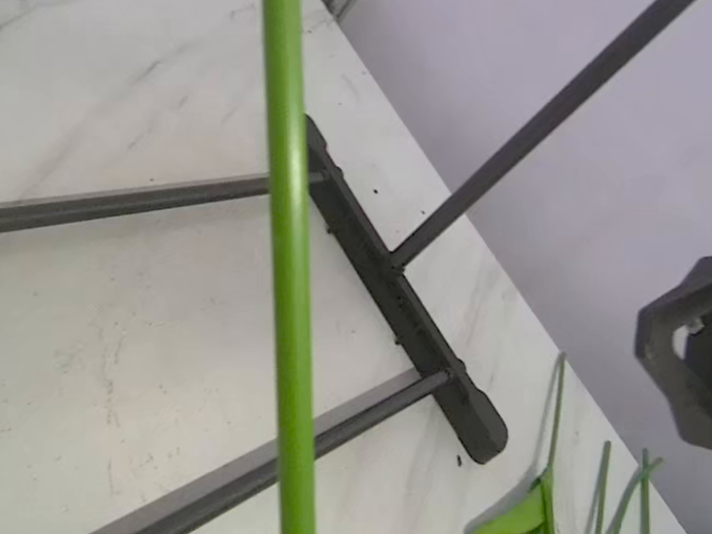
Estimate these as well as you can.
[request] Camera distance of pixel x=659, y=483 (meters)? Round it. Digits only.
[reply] 0.77
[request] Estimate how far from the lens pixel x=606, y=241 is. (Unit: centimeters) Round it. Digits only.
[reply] 75
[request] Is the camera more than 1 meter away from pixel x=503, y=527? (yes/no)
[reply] No
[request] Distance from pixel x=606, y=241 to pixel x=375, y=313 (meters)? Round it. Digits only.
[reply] 0.30
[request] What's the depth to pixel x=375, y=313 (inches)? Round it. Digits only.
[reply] 23
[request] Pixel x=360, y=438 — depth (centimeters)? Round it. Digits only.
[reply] 49
